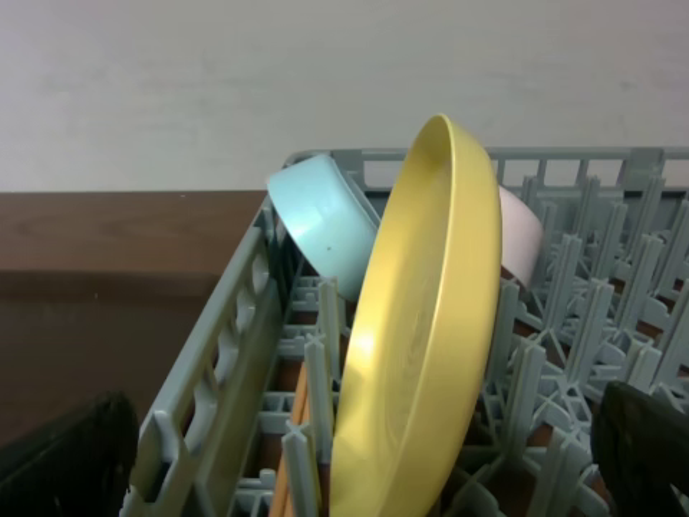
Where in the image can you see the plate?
[427, 316]

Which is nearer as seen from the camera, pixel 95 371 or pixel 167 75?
pixel 95 371

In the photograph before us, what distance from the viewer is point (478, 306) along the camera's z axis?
0.11 m

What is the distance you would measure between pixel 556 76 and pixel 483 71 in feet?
0.28

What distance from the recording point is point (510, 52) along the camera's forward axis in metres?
0.51

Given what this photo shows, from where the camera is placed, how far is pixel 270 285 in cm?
33.7

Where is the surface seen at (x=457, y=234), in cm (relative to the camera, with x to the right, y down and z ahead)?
(2.8, -0.6, 11.5)

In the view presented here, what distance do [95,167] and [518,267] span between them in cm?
56.5

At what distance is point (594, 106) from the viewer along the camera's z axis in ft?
1.76

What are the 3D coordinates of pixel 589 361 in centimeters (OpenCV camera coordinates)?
(15.4, 6.4, 28.7)

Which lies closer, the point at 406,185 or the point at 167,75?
the point at 406,185

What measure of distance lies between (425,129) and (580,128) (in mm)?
427

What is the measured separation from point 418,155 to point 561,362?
0.18 m

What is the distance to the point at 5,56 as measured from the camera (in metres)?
0.56

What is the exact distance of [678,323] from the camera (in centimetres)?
26.9

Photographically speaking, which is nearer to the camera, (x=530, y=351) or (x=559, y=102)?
(x=530, y=351)

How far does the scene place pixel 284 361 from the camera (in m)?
0.34

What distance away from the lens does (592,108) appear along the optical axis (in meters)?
0.54
